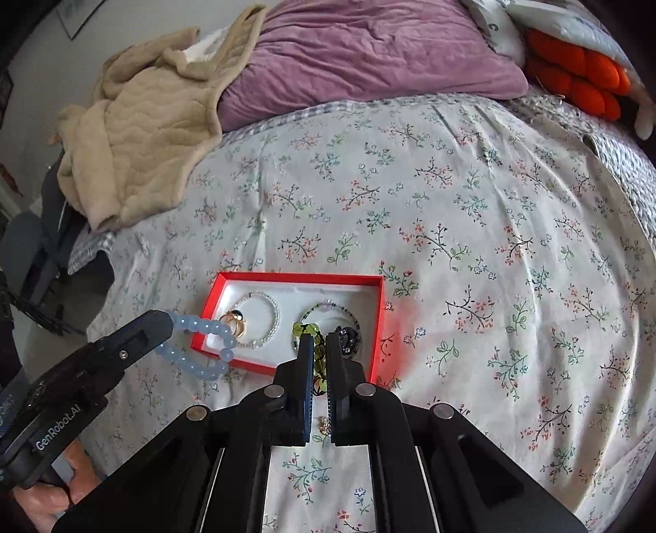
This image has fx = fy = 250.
<question>Of the spot at pixel (311, 479) and the spot at pixel (197, 299), which is a longer way from the camera?</question>
<answer>The spot at pixel (197, 299).</answer>
<question>Relative to the camera, is the spot at pixel (199, 389) farther off than the spot at pixel (445, 178)? (Y/N)</question>
<answer>N.</answer>
<question>How much more distant from the viewpoint is the spot at pixel (217, 222) than the spot at pixel (217, 261)? [millimetres]</question>
<answer>~63 mm.</answer>
<question>How much distance separates the camera from the spot at pixel (514, 160)? [millimetres]</question>
<answer>~272 mm.</answer>
<question>Not the pixel distance, the real one: how far is the spot at pixel (197, 299) from the spot at pixel (445, 178)? [millimetres]</question>
<answer>~393 mm.</answer>
